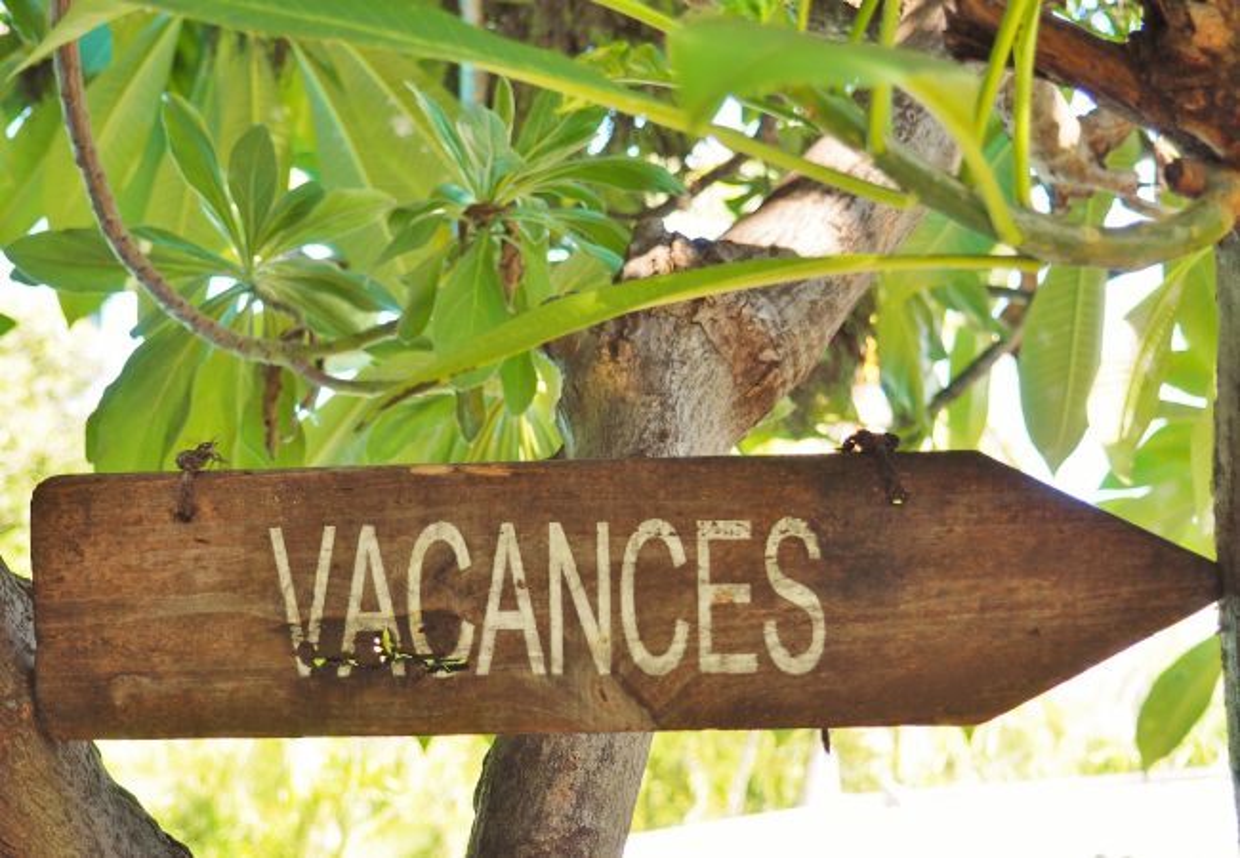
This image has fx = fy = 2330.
1. Edge to edge, how wide is the wood plank at <529, 653>?
[A] 7.9 in
[B] 5.6 in
[C] 4.0 in
[B]
2. Say the depth of the wood plank at <529, 653>.
[A] 210.4 in
[B] 101.4 in
[C] 48.9 in
[D] 23.6 in
[C]
3. Say which is physically larger, the green leaf at <641, 296> or the wood plank at <529, 653>.
[A] the wood plank
[B] the green leaf
[A]
